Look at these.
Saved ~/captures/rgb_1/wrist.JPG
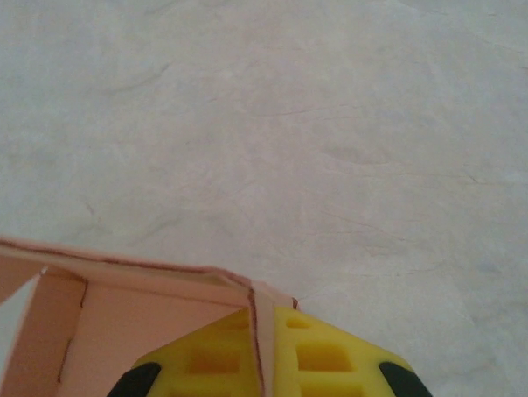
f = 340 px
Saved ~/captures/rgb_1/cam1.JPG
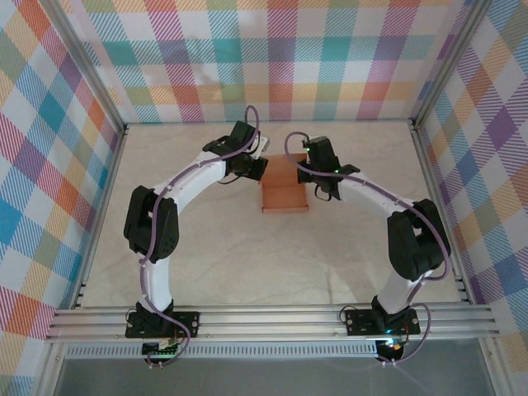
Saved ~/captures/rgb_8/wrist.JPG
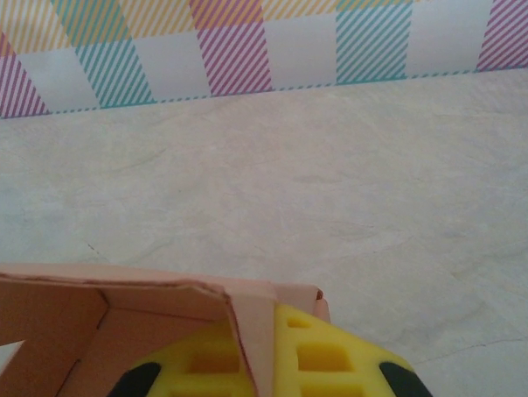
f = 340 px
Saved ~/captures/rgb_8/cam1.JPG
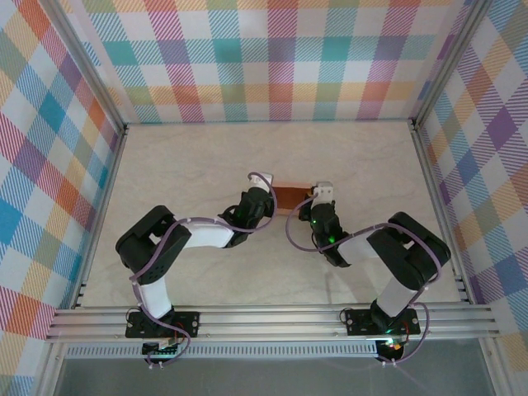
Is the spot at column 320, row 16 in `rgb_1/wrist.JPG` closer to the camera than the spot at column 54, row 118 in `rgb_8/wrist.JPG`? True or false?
True
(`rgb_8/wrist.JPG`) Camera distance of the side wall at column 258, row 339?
Approx. 71 mm
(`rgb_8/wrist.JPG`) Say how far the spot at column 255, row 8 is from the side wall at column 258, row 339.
Approx. 424 mm
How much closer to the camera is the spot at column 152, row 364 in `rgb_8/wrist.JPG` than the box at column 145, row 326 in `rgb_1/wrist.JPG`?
157 mm
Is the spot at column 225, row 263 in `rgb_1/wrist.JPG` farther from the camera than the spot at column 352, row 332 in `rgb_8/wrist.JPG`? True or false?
True
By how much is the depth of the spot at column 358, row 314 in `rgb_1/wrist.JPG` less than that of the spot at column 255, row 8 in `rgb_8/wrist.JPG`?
195 mm
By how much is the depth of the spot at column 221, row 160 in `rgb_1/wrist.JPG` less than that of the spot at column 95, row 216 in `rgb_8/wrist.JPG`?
48 mm
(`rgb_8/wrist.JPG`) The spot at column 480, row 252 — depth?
Approx. 225 mm
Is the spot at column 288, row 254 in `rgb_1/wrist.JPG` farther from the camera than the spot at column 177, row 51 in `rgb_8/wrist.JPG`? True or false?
False
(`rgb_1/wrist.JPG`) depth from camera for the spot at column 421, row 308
Approx. 212 mm
